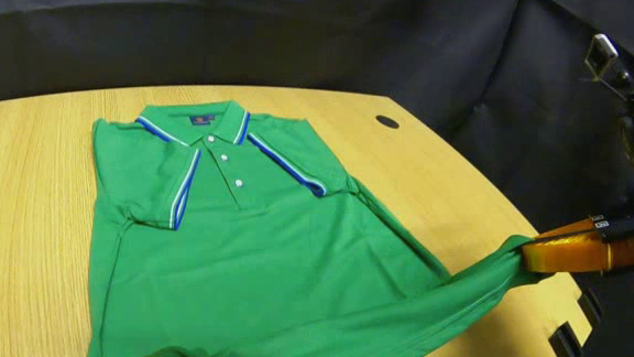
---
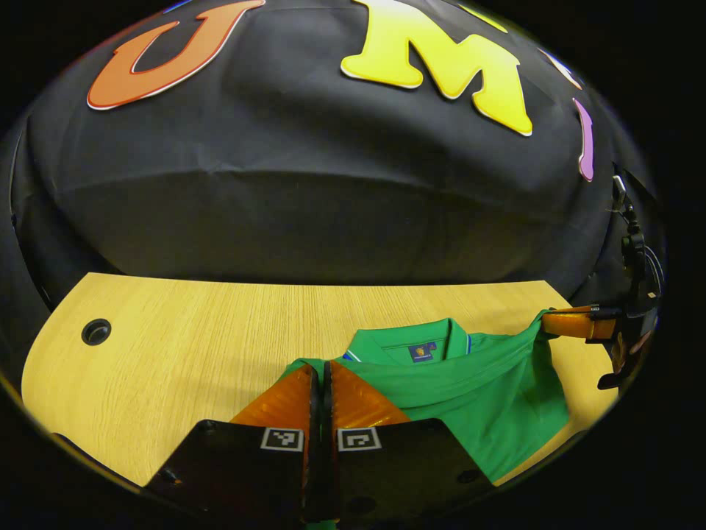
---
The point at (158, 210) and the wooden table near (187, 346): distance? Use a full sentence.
The vector from the point at (158, 210) to the wooden table near (187, 346) has a length of 20.6 centimetres.
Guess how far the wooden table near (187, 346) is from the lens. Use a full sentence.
The z-distance from the camera to the wooden table near (187, 346) is 19.8 centimetres.
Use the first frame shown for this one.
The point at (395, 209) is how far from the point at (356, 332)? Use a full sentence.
The point at (356, 332) and the point at (395, 209) are 23.1 centimetres apart.
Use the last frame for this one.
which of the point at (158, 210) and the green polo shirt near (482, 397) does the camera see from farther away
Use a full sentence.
As for the point at (158, 210) and the green polo shirt near (482, 397), the farther away is the point at (158, 210).
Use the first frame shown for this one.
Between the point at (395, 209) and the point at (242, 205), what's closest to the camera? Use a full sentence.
Of the two, the point at (395, 209) and the point at (242, 205), the one nearest the camera is the point at (242, 205).
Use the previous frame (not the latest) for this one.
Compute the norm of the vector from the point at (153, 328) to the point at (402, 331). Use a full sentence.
Measured point to point, the point at (153, 328) and the point at (402, 331) are 20.6 centimetres apart.
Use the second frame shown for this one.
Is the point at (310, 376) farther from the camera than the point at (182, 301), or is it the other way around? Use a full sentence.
Out of the point at (310, 376) and the point at (182, 301), the one further from the camera is the point at (182, 301).
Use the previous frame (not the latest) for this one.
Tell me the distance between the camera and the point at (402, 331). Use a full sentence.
The range from the camera to the point at (402, 331) is 27.4 centimetres.
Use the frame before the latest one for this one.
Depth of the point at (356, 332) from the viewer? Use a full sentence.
The z-distance from the camera to the point at (356, 332) is 25.8 centimetres.
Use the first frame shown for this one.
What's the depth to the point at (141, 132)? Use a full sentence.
The camera depth at the point at (141, 132) is 42.0 centimetres.
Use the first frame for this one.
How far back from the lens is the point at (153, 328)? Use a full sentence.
From the lens, the point at (153, 328) is about 21.2 centimetres away.
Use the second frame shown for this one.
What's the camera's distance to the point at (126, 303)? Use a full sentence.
The camera sees the point at (126, 303) at a depth of 21.2 centimetres.
